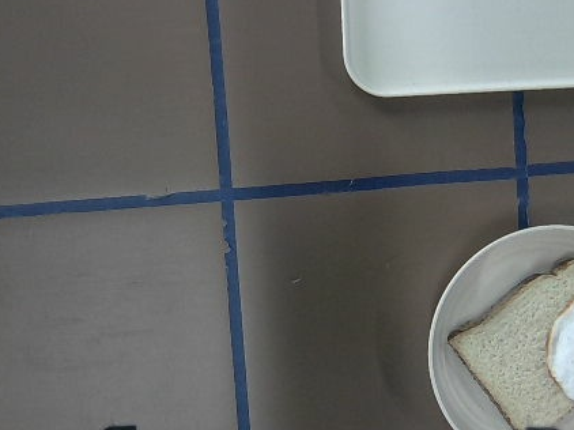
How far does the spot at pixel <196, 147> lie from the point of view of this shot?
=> 19.8 inches
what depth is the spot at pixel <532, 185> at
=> 20.5 inches
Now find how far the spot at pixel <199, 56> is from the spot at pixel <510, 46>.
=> 9.8 inches
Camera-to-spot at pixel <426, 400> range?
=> 20.7 inches
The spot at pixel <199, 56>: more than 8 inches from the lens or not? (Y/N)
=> Y
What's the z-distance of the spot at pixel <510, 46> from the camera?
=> 20.1 inches
